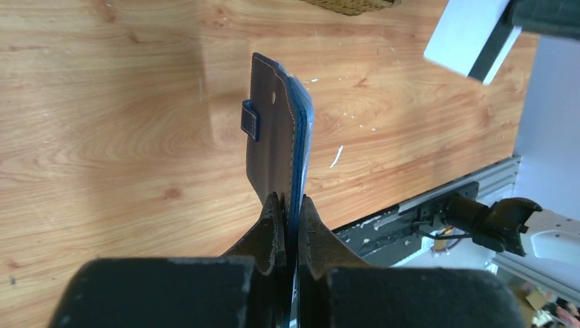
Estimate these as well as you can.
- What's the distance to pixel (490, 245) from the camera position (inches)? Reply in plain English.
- In camera coordinates, pixel (490, 245) has a depth of 19.6 inches.
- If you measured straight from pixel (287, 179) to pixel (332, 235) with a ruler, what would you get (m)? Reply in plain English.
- As the crow flies, pixel (287, 179) to pixel (332, 235) is 0.026 meters.
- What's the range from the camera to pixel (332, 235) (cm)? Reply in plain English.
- The z-distance from the camera to pixel (332, 235) is 9.4 centimeters.
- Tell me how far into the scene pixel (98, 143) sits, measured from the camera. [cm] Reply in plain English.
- The z-distance from the camera to pixel (98, 143) is 24.6 centimeters.
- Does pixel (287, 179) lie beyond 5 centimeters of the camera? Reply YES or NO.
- YES
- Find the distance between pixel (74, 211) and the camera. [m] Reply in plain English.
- The depth of pixel (74, 211) is 0.250 meters.
